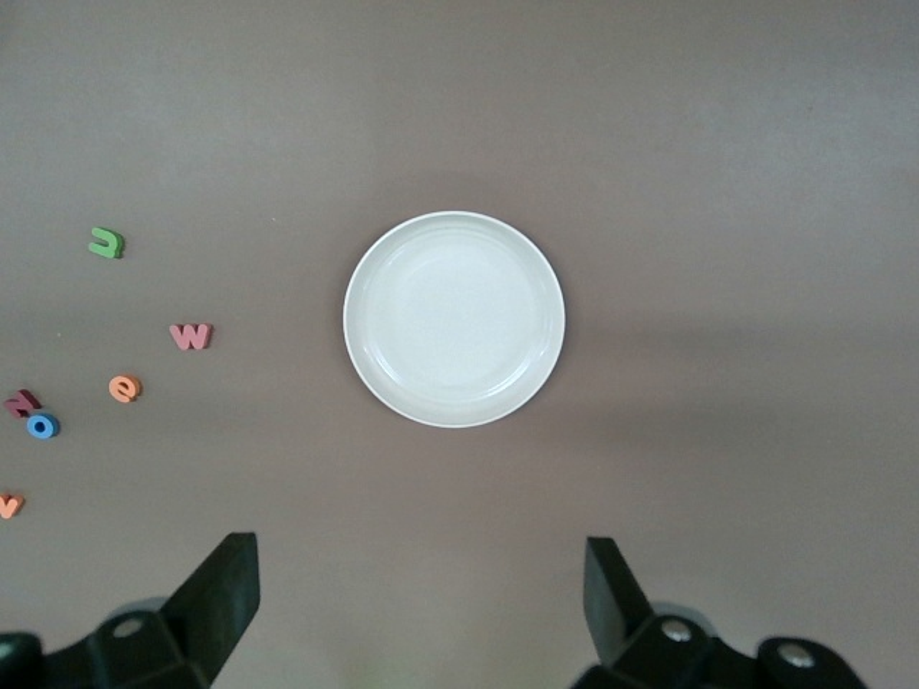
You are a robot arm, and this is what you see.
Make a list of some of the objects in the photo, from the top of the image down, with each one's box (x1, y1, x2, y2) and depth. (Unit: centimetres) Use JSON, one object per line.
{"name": "white plate", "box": [343, 211, 564, 428], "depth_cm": 51.9}
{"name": "pink letter w", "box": [169, 324, 213, 350], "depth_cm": 52.1}
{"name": "orange letter", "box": [109, 375, 142, 403], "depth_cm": 53.7}
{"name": "blue letter o", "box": [26, 413, 60, 439], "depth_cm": 54.7}
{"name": "orange letter", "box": [0, 495, 24, 520], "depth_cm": 56.4}

